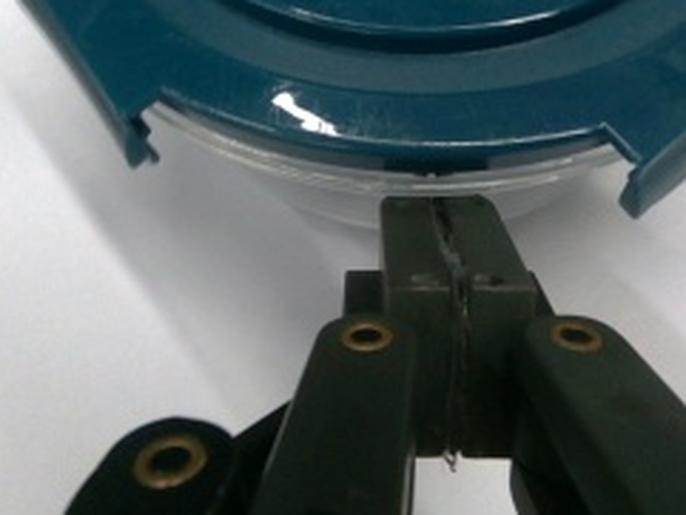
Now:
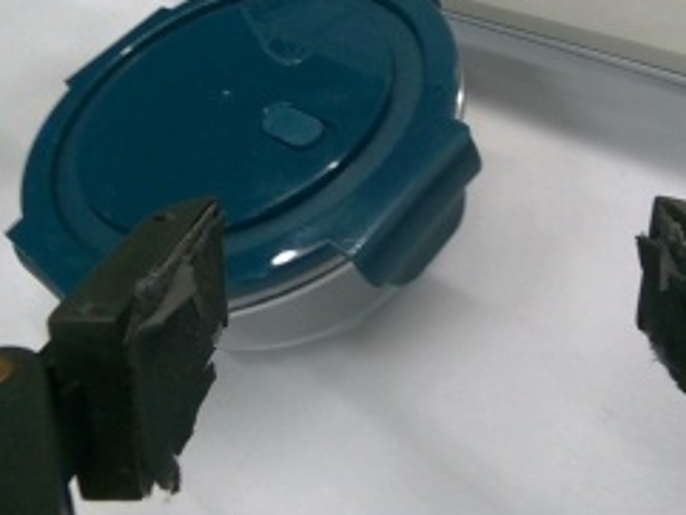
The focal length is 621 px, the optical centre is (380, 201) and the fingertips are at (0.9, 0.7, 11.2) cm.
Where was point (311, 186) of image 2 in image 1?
[568, 14]
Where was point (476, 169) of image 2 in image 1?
out of view
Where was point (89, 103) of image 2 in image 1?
out of view
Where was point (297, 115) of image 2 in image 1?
out of view
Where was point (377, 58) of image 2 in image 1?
out of view
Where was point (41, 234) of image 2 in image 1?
out of view
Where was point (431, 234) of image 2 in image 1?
out of view
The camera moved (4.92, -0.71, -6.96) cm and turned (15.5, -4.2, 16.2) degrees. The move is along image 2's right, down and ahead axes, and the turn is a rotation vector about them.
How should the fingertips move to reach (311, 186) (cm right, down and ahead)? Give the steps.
In image 1: (568, 14)
Lens distortion: small
Corrected for the turn = (568, 14) rotated by (-15.5, 4.2, -16.2) degrees = (572, 134)
Shift in x = 572 - 311 = 261 px
Pixels from centre = 572 - 380 = 192 px
Depth = (focal length * move right - pixels from centre * move ahead) / shift = (621 * 4.92 - 192 * (-6.96)) / 261 = (3055.32 - (-1336.32)) / 261 = 4391.64 / 261 = 16.8 cm
Right of the camera = (x - centre x) * depth / focal length = (311 - 380) * 16.8 / 621 = -1.9 cm
Down from the camera = (y - centre y) * depth / focal length = (186 - 201) * 16.8 / 621 = -0.4 cm
Offset = (right, down, depth) - fingertips = (-1.9, -0.4, 16.8) - (0.9, 0.7, 11.2) = (-2.8, -1.1, 5.6) cm
Is that point where the fingertips would close? no
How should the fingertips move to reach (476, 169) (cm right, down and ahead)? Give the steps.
In image 1: out of view, so can't triangulate
Depth ~ 17.3 cm
Right of the camera = (x - centre x) * depth / focal length = (476 - 380) * 17.3 / 621 = 2.7 cm
Down from the camera = (y - centre y) * depth / focal length = (169 - 201) * 17.3 / 621 = -0.9 cm
Offset = (right, down, depth) - fingertips = (2.7, -0.9, 17.3) - (0.9, 0.7, 11.2) = (1.8, -1.6, 6.1) cm
Is that point where the fingertips would close? no
